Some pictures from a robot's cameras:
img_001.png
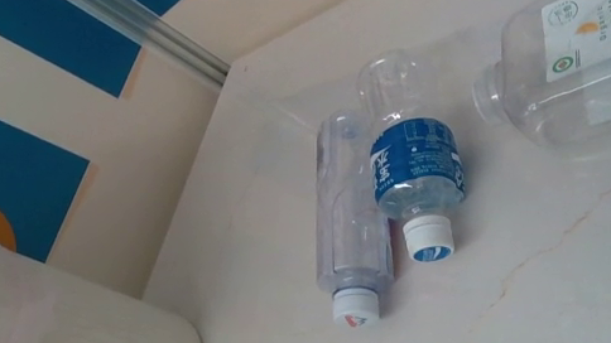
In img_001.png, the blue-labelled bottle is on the right.
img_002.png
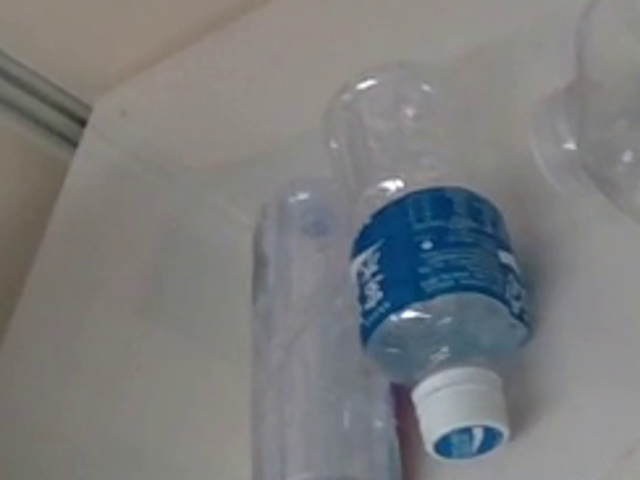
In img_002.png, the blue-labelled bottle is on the right.
